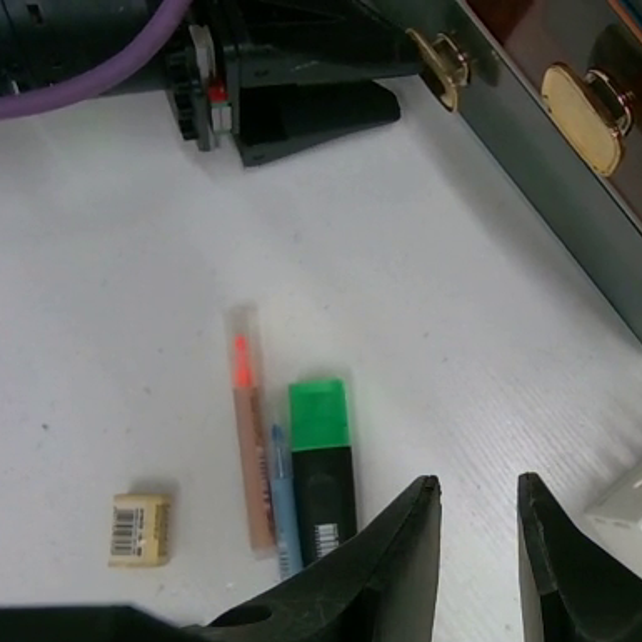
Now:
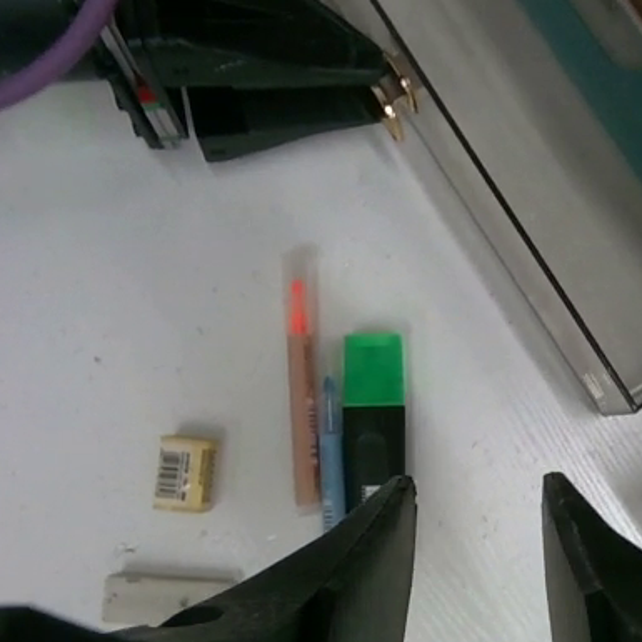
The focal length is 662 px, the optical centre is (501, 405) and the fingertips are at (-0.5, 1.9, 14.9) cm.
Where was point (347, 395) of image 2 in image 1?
[295, 440]
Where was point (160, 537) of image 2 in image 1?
[118, 595]
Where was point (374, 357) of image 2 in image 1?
[318, 403]
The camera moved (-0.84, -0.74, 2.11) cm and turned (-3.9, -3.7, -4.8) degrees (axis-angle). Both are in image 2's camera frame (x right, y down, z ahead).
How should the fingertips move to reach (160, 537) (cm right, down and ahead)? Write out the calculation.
Same point in image 1: (118, 595)
Lens distortion: small
With the camera's turn undone = (118, 595) rotated by (3.9, 3.7, 4.8) degrees = (166, 512)
Parallax in y = 512 - 537 = -25 px
Pixels from centre = 512 - 405 = 107 px
Depth = (focal length * move down - pixels from centre * move ahead) / parallax = (662 * (-0.74) - 107 * 2.11) / (-25) = (-489.88 - 225.77) / (-25) = -715.65 / (-25) = 28.6 cm
Right of the camera ≈ -14.9 cm
Down from the camera ≈ 5.8 cm
Offset = (right, down, depth) - fingertips = (-14.9, 5.8, 28.6) - (-0.5, 1.9, 14.9) = (-14.4, 3.9, 13.7) cm
Would the fingertips close on that exact spot? no
